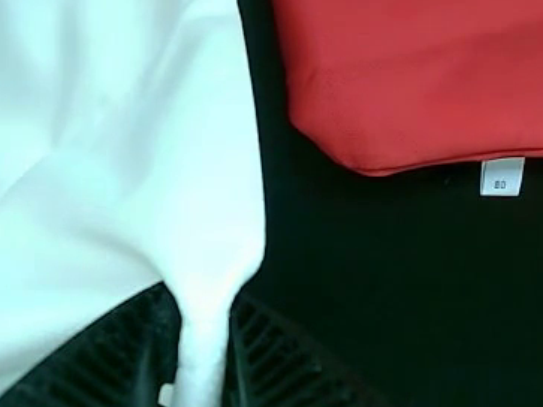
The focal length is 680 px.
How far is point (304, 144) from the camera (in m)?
0.24
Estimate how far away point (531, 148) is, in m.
0.23
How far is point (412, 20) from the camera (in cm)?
21.5
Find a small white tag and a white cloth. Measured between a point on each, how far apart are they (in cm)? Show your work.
Small white tag: pixel (500, 181), depth ≈ 24.7 cm
White cloth: pixel (2, 118), depth ≈ 20.3 cm
Offset in the image plane ≈ 16.8 cm
Depth offset = 24.7 - 20.3 = 4.4 cm
Distance = sqrt(offset in the image plane^2 + depth offset^2) = sqrt(16.8^2 + 4.4^2) = 17.4 cm
